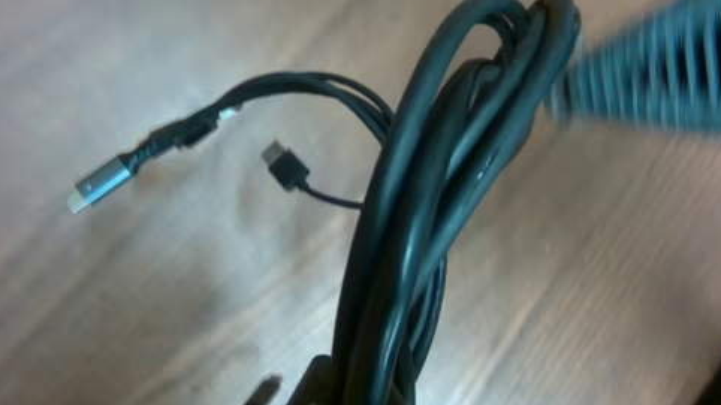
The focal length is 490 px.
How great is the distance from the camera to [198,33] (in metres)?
0.328

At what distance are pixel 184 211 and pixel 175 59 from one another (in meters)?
0.102

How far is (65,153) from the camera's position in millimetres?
295

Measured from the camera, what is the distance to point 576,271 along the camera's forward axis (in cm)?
42.3

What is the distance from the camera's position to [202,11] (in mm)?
330

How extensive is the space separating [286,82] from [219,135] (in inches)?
2.38

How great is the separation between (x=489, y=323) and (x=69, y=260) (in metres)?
0.304

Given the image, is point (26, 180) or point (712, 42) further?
point (26, 180)

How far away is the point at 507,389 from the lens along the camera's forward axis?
0.391m

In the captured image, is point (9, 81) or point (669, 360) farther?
point (669, 360)

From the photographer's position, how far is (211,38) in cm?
33.1

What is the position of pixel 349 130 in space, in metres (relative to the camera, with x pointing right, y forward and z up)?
(-0.008, 0.360, 0.053)

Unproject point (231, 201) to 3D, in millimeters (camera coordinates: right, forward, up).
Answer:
(-87, 327, 1)

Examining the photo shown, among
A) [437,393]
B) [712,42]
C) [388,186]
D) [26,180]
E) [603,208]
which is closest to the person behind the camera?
[388,186]

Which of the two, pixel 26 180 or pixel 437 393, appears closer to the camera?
pixel 26 180

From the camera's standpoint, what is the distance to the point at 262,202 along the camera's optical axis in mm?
335

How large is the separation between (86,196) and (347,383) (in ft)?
0.917

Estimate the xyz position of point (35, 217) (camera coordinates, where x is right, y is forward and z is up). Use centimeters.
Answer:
(-19.5, 28.8, -0.9)

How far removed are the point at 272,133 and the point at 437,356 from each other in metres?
0.208

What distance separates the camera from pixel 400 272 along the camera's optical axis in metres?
0.080

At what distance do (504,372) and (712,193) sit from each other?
297 mm

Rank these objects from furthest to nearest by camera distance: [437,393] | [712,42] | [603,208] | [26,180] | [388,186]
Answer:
[603,208] → [437,393] → [26,180] → [712,42] → [388,186]

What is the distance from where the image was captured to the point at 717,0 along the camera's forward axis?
132 millimetres
